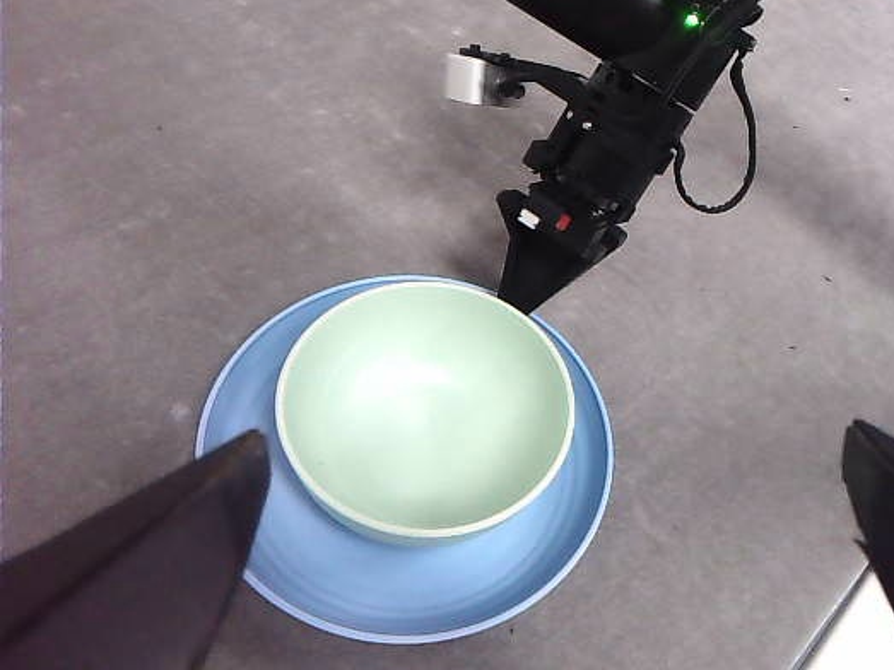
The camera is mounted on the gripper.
- Gripper needs clearance from the plate at <363, 588>. Right or left?
= right
- Is the bowl at <423, 404> to the left of the tool center point of the end effector? Reply YES or NO.
= YES.
- The bowl at <423, 404> remains still. In the picture, must the plate at <363, 588> travel down or up to get to it?
= up
